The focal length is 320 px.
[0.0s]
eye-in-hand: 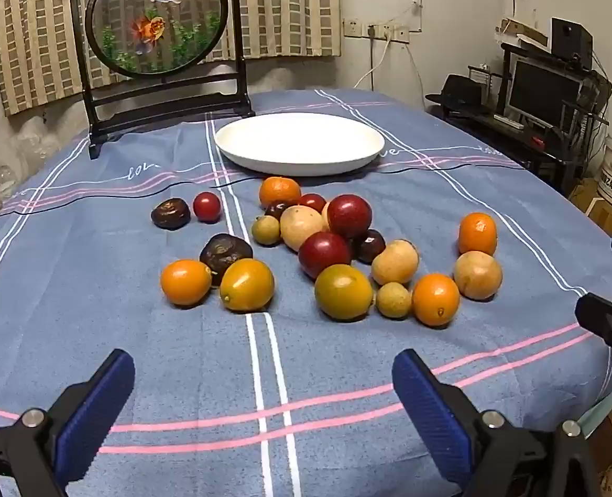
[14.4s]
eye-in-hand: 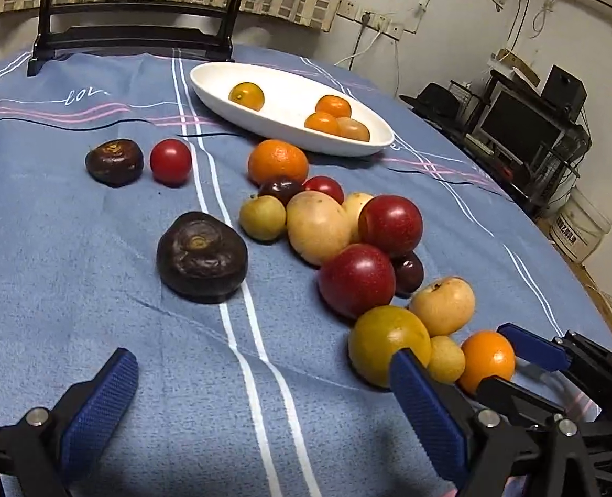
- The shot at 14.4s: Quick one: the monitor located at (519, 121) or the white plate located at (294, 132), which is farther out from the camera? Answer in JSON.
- {"result": "monitor"}
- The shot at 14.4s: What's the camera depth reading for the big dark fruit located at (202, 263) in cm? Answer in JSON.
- {"result_cm": 14.2}
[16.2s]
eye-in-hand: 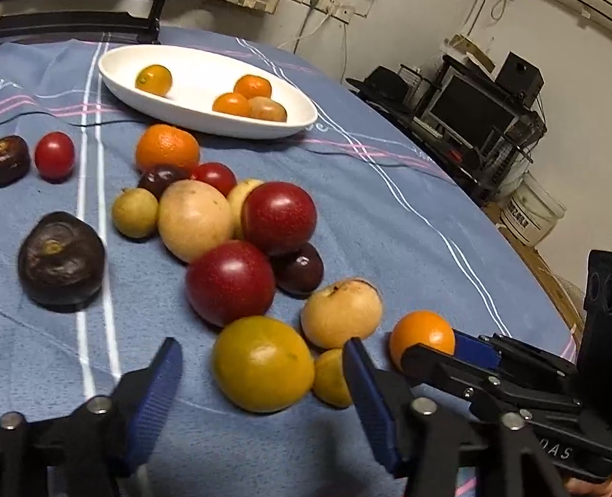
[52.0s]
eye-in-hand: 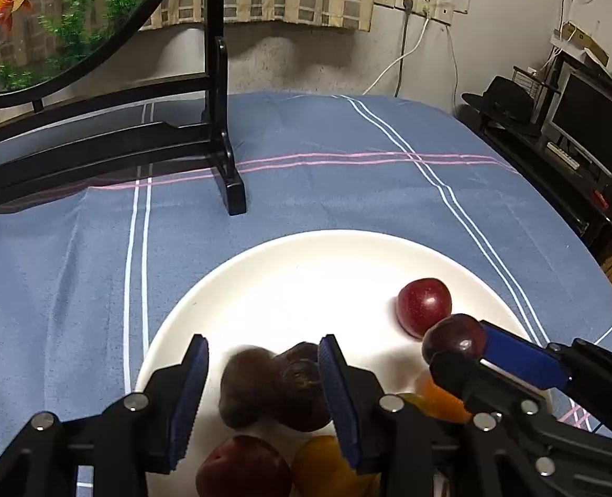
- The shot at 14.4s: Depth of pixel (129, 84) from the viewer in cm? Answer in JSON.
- {"result_cm": 31.7}
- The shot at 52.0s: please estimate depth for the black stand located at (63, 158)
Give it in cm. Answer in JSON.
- {"result_cm": 24.0}
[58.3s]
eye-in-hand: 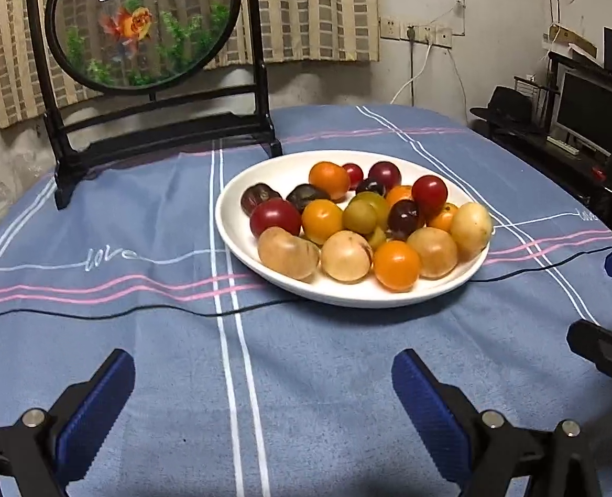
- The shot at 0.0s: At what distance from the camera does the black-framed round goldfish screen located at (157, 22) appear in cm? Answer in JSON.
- {"result_cm": 49.3}
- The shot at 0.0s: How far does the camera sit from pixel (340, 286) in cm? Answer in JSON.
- {"result_cm": 21.6}
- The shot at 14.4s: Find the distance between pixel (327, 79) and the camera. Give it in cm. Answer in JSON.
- {"result_cm": 59.3}
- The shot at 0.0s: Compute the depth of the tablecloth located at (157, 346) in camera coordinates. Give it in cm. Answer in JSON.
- {"result_cm": 19.7}
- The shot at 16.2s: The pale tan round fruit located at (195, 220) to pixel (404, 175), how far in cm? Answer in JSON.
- {"result_cm": 32.2}
